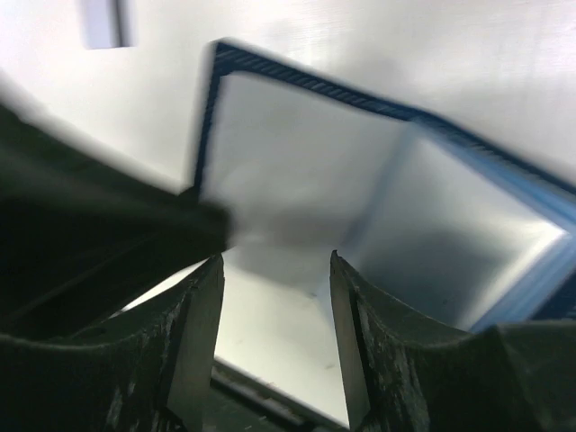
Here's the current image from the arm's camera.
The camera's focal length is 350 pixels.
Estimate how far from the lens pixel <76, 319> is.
124 millimetres.
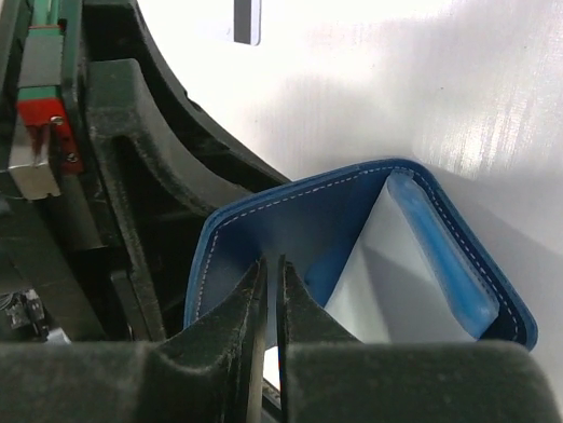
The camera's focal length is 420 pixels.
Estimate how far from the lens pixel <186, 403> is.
43 millimetres.
